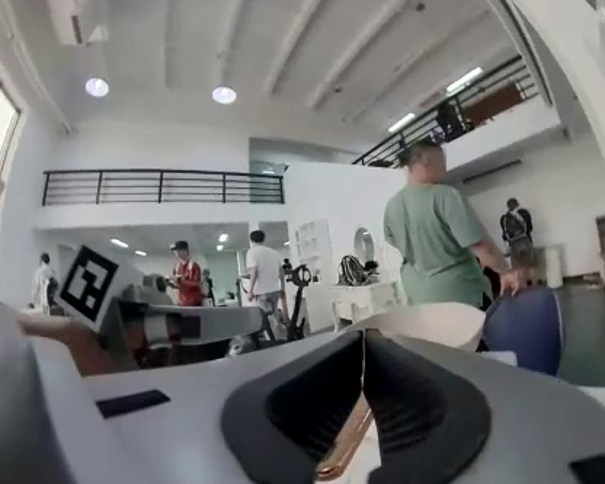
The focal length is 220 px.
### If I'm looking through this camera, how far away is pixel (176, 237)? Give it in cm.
593 cm

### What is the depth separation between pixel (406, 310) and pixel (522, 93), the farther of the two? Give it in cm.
121 cm

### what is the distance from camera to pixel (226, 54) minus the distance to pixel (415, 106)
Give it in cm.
-136 cm

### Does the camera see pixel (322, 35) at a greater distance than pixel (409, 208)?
yes

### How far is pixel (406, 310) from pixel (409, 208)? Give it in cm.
68 cm

